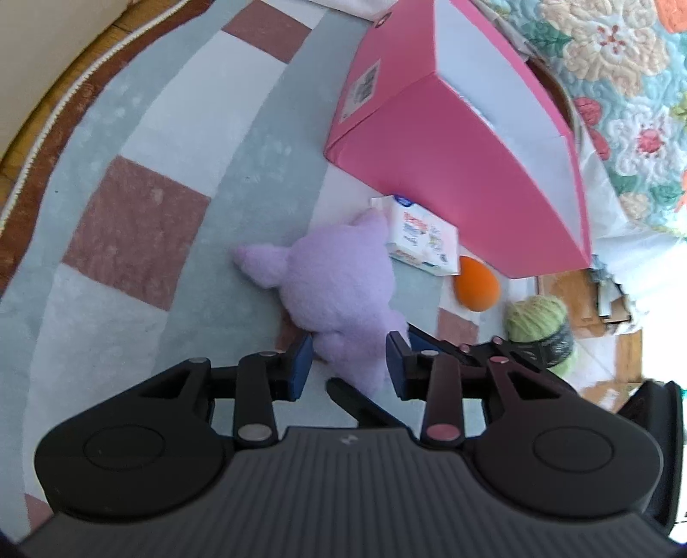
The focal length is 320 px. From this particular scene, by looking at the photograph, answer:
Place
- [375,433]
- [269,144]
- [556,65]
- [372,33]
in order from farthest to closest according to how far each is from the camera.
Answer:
[556,65]
[372,33]
[269,144]
[375,433]

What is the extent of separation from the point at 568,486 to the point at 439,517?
0.03m

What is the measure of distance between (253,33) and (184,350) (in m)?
0.24

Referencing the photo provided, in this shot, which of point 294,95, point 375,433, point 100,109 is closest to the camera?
point 375,433

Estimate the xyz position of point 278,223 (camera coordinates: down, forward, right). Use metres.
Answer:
(-0.027, 0.194, -0.042)

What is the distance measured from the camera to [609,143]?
319 mm

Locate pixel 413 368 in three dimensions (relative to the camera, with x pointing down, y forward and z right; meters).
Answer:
(0.034, 0.103, 0.023)

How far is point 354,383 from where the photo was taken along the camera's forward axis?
0.16m

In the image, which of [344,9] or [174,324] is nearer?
[174,324]

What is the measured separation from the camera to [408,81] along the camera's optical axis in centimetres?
15.4

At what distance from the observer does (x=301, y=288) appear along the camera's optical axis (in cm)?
16.3

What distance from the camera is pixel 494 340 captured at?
20.1cm

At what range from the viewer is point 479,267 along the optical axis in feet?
0.90

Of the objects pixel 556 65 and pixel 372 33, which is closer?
pixel 372 33

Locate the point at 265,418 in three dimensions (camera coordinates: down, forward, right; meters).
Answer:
(0.035, 0.067, -0.018)

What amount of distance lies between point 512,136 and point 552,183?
89mm

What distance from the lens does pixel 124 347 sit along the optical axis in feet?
0.41

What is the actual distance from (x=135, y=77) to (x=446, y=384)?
234 mm

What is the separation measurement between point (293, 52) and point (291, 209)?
0.492ft

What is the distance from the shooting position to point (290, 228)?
198mm

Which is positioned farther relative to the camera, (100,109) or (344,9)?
(344,9)

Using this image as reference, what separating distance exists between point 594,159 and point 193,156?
511 mm

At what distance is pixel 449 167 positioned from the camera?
0.20m
